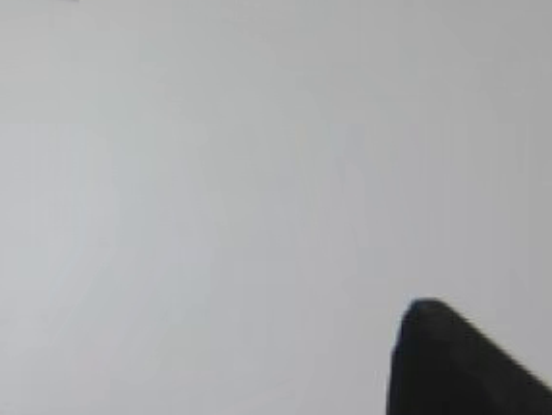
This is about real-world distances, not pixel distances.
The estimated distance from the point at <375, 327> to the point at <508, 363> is 9.2 inches.
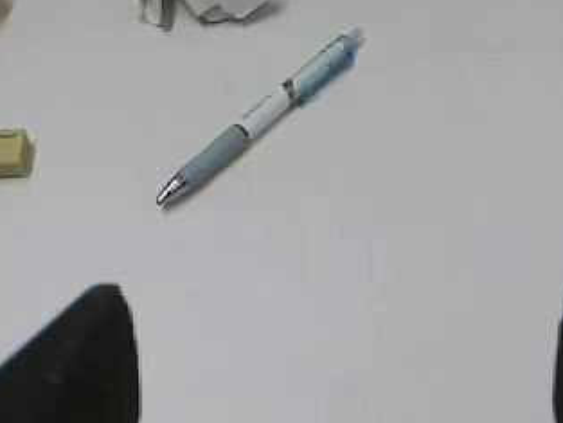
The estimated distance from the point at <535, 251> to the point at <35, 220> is 8.8 inches.
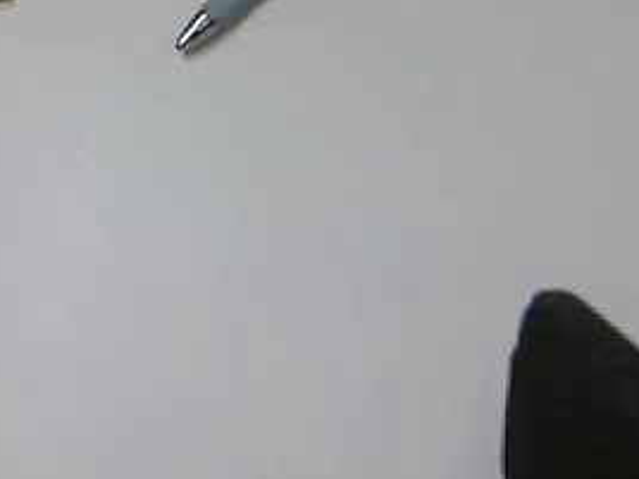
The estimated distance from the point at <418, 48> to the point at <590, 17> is 2.3 inches.
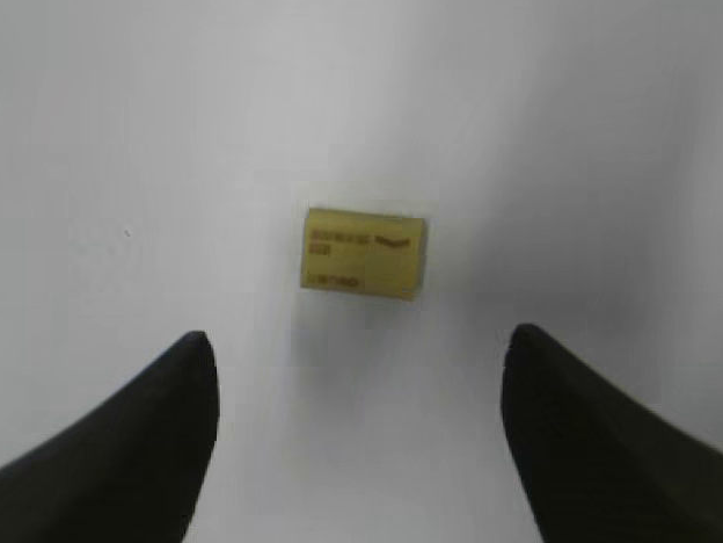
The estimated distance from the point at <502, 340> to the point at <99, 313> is 4.7 inches.
